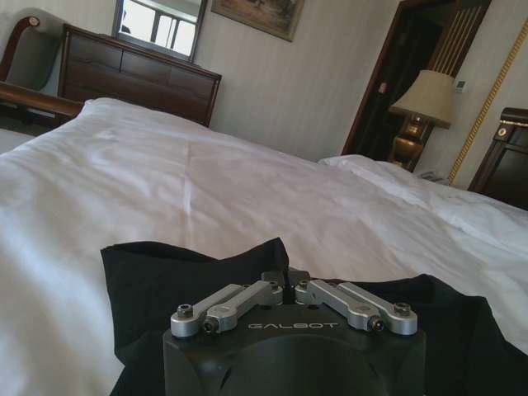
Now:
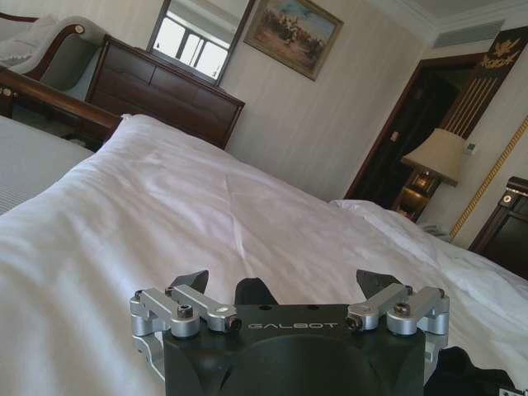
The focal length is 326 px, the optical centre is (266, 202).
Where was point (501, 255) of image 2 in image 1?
[501, 190]
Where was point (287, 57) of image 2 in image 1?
[259, 20]
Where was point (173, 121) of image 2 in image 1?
[151, 105]
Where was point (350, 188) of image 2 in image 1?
[344, 148]
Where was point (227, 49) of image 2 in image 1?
[195, 21]
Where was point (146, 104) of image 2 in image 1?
[121, 91]
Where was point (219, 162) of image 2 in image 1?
[185, 132]
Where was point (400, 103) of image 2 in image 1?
[384, 52]
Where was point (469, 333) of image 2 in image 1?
[457, 265]
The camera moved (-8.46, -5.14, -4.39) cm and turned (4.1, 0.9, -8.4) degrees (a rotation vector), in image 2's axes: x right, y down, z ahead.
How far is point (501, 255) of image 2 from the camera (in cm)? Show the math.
Match in image 1: (501, 190)
Lens distortion: small
With the camera's turn undone = (501, 190) rotated by (-4.1, -0.9, 8.4) degrees = (492, 247)
Shift in x = 492 - 501 = -9 px, too small to triangulate
Estimated depth ~ 192.8 cm
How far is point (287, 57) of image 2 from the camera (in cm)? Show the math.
Match in image 1: (259, 20)
Lens distortion: small
With the camera's turn undone = (259, 20) rotated by (-4.1, -0.9, 8.4) degrees = (278, 50)
Shift in x = 278 - 287 = -9 px, too small to triangulate
Estimated depth ~ 314.6 cm
